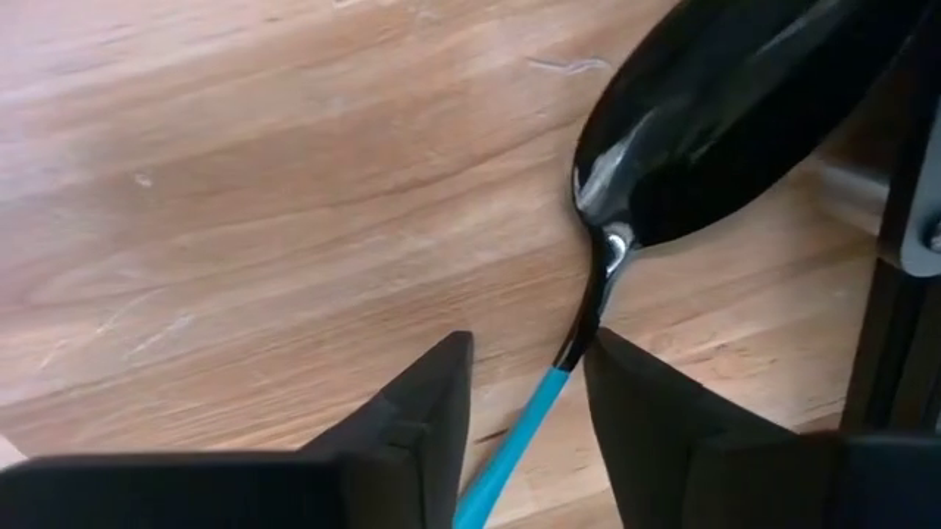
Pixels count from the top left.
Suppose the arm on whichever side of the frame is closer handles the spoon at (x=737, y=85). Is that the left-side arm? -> no
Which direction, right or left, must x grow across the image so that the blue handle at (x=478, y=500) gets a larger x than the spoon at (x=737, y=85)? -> left
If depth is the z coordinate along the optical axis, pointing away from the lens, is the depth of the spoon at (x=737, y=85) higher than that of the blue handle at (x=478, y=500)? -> no
